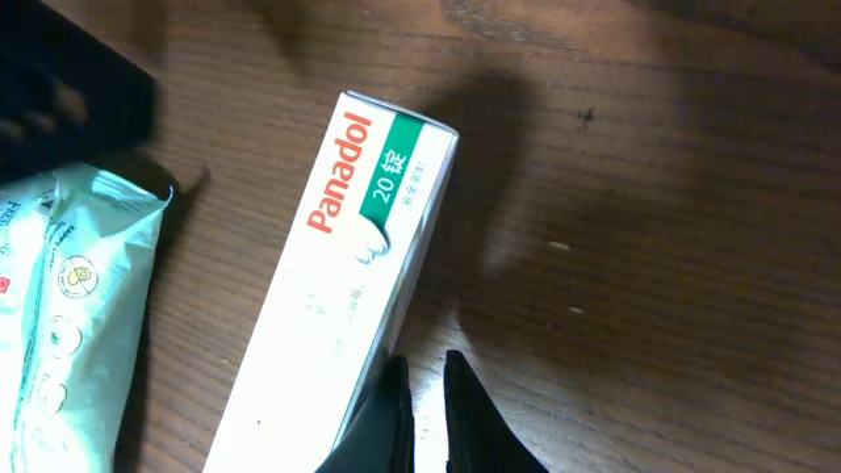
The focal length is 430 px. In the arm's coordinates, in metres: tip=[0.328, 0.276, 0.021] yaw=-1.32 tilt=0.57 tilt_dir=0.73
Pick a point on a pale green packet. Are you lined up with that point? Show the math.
Pale green packet: pixel (100, 241)
Where the gripper would land: (446, 361)
Gap right in the picture ≈ -0.102 m
Gap up in the picture ≈ 0.034 m
Picture right, in the arm's axes = (cos(yaw), sin(yaw)) = (cos(-1.32), sin(-1.32)) = (0.248, -0.969)
Picture up, in the arm's axes = (-sin(yaw), cos(yaw)) = (0.969, 0.248)
Move = gap right * picture right + gap up * picture up = -0.102 * (0.248, -0.969) + 0.034 * (0.969, 0.248) = (0.008, 0.107) m
Goal = tip + move = (0.328, 0.276) + (0.008, 0.107) = (0.336, 0.383) m
Distance to move = sqrt(0.008^2 + 0.107^2) = 0.107 m
Lined up (within 0.02 m)? 0.107 >= 0.02, so no
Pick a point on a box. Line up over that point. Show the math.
Box: pixel (351, 258)
Where the gripper would land: (446, 361)
Gap right in the picture ≈ -0.006 m
Gap up in the picture ≈ 0.029 m
Picture right, in the arm's axes = (cos(yaw), sin(yaw)) = (cos(-1.32), sin(-1.32)) = (0.248, -0.969)
Picture up, in the arm's axes = (-sin(yaw), cos(yaw)) = (0.969, 0.248)
Move = gap right * picture right + gap up * picture up = -0.006 * (0.248, -0.969) + 0.029 * (0.969, 0.248) = (0.027, 0.013) m
Goal = tip + move = (0.328, 0.276) + (0.027, 0.013) = (0.355, 0.289) m
Distance to move = sqrt(0.027^2 + 0.013^2) = 0.030 m
Already lined up (within 0.02 m)? 0.030 >= 0.02, so no
